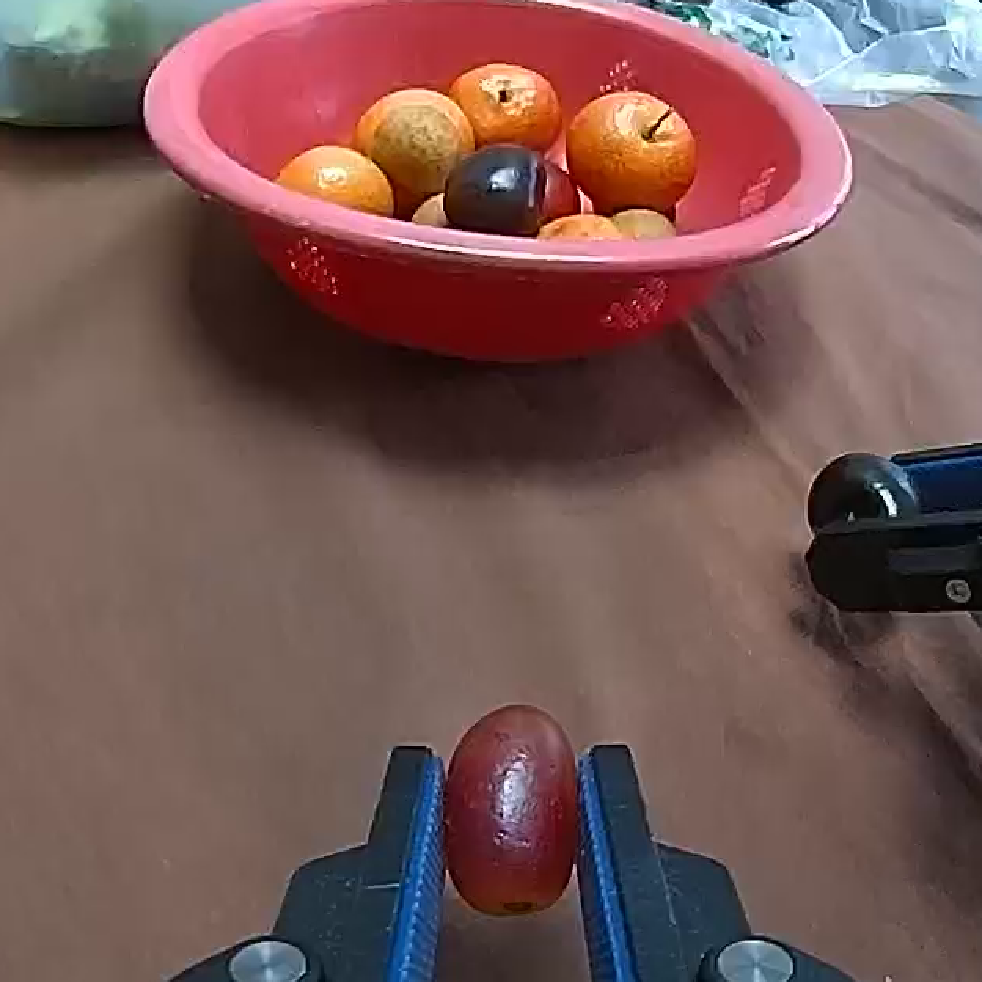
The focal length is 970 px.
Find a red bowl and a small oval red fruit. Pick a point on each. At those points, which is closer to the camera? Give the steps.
Red bowl: pixel (271, 82), depth ≈ 27.6 cm
Small oval red fruit: pixel (516, 784), depth ≈ 11.5 cm
Compare the depths: 11.5 < 27.6
Closer to the camera: small oval red fruit
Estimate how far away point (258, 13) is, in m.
0.27
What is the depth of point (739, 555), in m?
0.22
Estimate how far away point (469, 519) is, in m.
0.21
